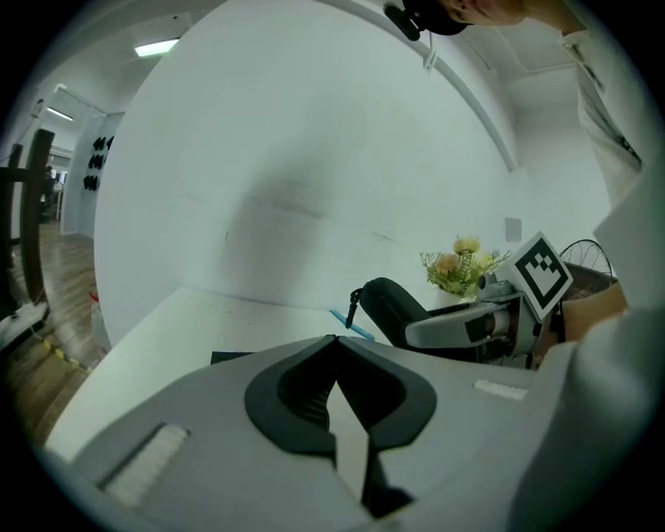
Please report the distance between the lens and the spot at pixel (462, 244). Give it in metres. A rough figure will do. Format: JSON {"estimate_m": 0.25}
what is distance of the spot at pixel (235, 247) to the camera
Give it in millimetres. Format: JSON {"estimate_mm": 361}
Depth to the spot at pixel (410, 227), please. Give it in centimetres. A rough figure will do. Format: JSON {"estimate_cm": 53}
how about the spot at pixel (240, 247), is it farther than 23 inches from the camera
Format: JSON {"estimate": false}
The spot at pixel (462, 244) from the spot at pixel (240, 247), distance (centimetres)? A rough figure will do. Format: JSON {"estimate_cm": 50}
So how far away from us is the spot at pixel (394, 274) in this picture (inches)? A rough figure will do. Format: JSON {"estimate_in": 22}
